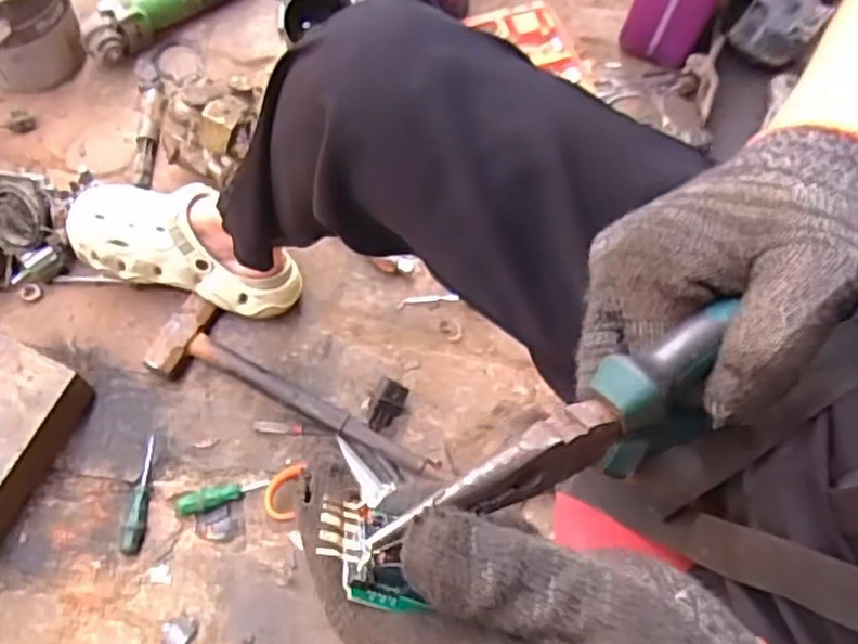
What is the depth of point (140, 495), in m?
0.75
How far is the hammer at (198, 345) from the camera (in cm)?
78.7
